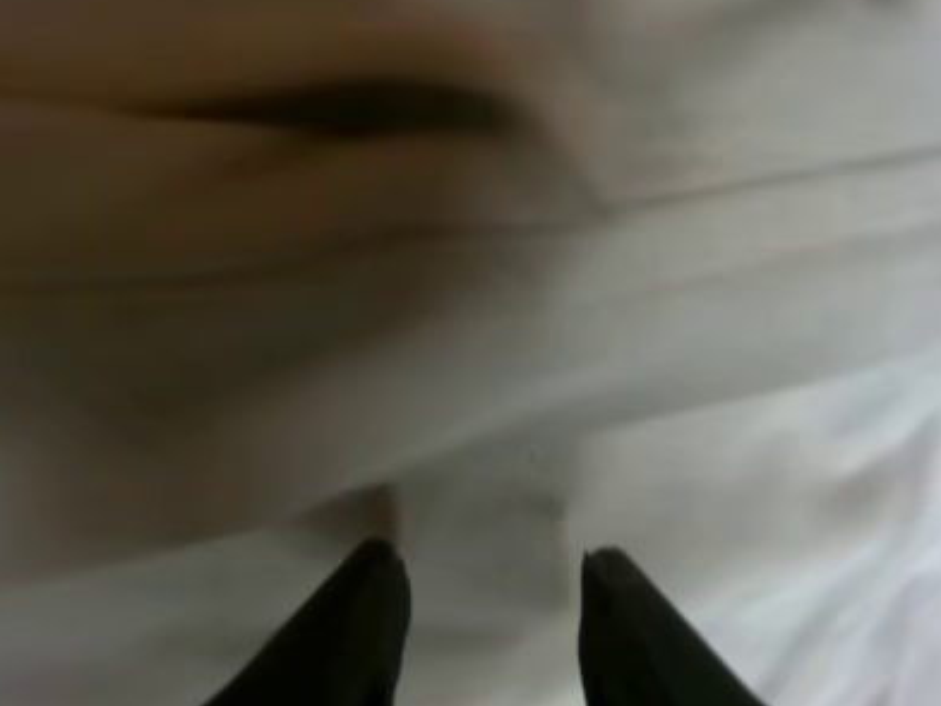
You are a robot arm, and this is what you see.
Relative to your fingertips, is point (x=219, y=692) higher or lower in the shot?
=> lower
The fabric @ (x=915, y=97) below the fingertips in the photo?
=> no
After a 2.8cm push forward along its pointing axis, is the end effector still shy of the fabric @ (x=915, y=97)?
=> yes
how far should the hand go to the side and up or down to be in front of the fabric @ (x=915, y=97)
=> right 6.7cm; up 4.7cm
